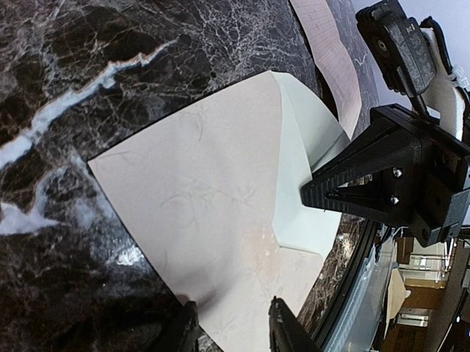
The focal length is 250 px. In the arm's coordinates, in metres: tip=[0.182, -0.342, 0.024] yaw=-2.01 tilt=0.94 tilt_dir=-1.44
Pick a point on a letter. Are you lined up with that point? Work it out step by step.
Letter: pixel (326, 51)
Spot straight below the gripper: (210, 300)
Error right in the picture ≈ 0.163 m
Error up in the picture ≈ 0.186 m
Picture right, in the arm's axes = (cos(yaw), sin(yaw)) = (cos(-2.01), sin(-2.01)) = (-0.425, -0.905)
Picture up, in the arm's axes = (-sin(yaw), cos(yaw)) = (0.905, -0.425)
Move = error right × picture right + error up × picture up = 0.163 × (-0.425, -0.905) + 0.186 × (0.905, -0.425) = (0.099, -0.227) m
New position = tip + move = (0.182, -0.342) + (0.099, -0.227) = (0.281, -0.569) m
Length of the move = √(0.099² + (-0.227)²) = 0.248 m
Lined up (within 0.02 m)? 0.248 ≥ 0.02, so no
